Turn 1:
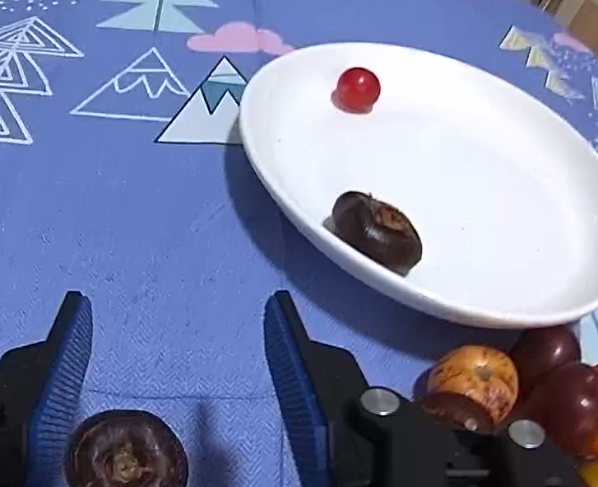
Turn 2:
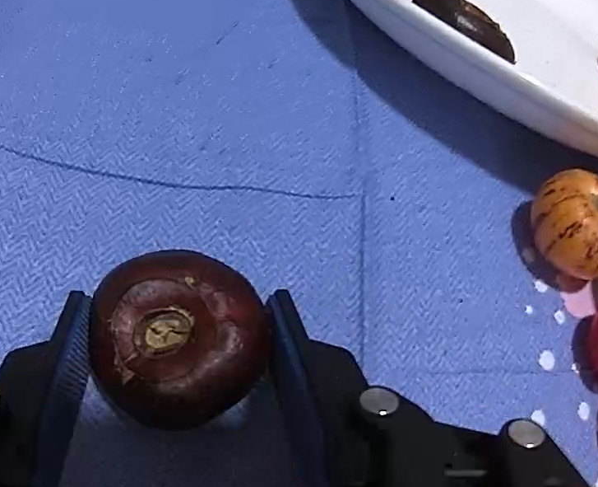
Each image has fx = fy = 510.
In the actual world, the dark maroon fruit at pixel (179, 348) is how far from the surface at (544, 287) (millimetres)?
~128 mm.
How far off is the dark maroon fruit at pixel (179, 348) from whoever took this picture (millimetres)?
~104 mm.
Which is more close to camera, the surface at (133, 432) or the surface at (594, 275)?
The surface at (133, 432).
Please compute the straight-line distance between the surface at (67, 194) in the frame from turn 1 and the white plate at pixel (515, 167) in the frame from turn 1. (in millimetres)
~296 mm.
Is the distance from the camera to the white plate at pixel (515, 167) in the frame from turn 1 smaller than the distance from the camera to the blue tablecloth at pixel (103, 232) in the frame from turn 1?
No.
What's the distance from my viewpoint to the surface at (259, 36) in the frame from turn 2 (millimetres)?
~196 mm.
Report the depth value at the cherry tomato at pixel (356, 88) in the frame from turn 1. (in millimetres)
~329 mm.
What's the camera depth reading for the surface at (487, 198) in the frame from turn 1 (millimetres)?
~309 mm.
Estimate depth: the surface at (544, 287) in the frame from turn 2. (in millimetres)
~165 mm.
